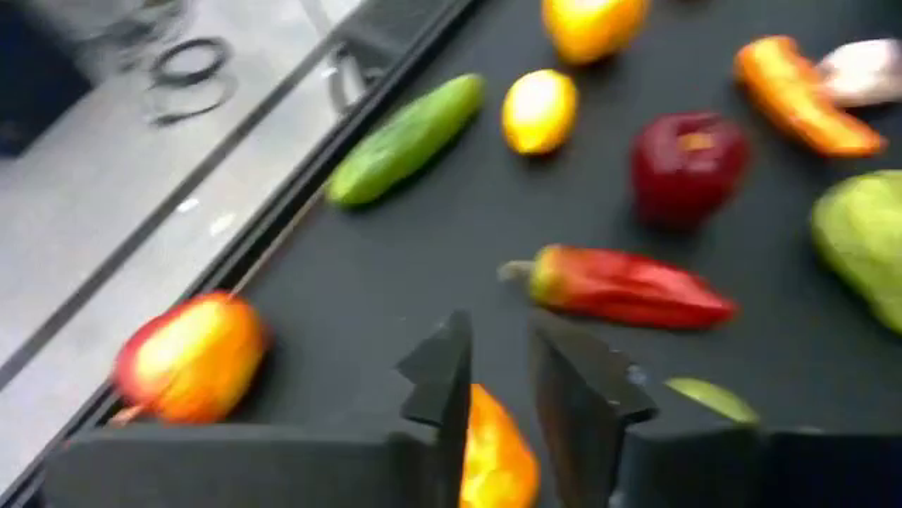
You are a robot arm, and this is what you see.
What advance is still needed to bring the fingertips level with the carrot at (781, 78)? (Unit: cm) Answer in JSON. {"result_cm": 28.3}
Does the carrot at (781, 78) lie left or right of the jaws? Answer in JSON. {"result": "right"}
